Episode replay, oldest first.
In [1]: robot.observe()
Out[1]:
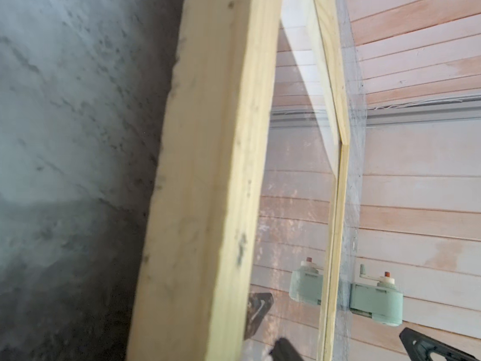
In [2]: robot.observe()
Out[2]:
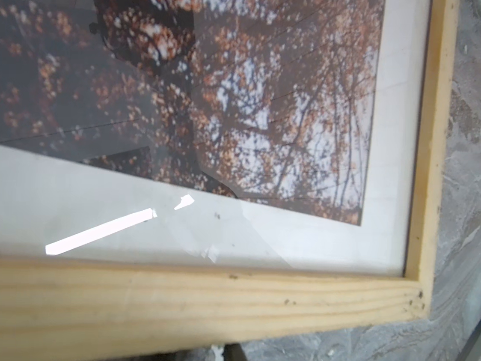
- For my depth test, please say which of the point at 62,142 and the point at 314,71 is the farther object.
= point at 314,71
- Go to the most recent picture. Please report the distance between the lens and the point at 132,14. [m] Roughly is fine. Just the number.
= 0.08
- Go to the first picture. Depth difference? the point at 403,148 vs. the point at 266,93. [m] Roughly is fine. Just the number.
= 0.68
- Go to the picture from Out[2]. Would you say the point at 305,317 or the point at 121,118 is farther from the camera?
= point at 305,317
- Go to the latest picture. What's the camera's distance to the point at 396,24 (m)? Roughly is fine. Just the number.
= 0.18
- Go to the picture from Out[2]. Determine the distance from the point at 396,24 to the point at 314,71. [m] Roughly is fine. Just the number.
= 0.08
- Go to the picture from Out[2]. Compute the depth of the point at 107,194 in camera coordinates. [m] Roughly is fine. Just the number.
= 0.07
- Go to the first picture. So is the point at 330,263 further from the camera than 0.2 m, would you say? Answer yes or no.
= Yes
